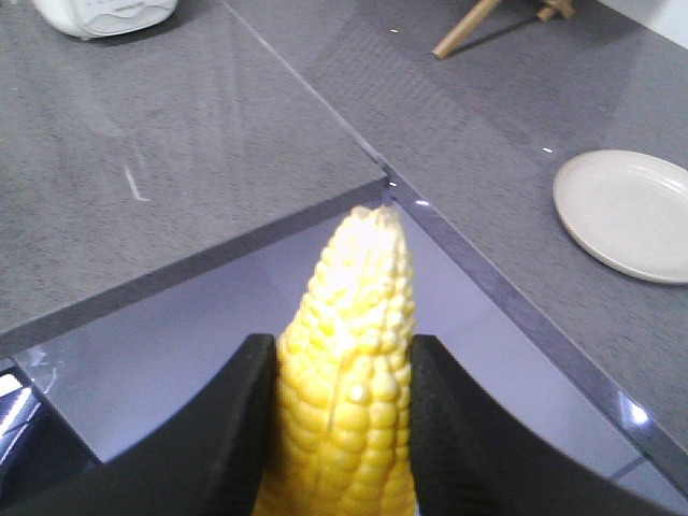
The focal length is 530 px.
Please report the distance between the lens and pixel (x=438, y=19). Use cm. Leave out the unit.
93.5
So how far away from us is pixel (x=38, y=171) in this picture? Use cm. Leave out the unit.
64.3
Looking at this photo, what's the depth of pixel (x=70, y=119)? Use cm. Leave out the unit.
70.8
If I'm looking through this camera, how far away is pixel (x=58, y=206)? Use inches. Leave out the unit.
24.0
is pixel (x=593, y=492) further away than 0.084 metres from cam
no
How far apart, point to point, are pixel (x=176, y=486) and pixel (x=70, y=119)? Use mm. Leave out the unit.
753
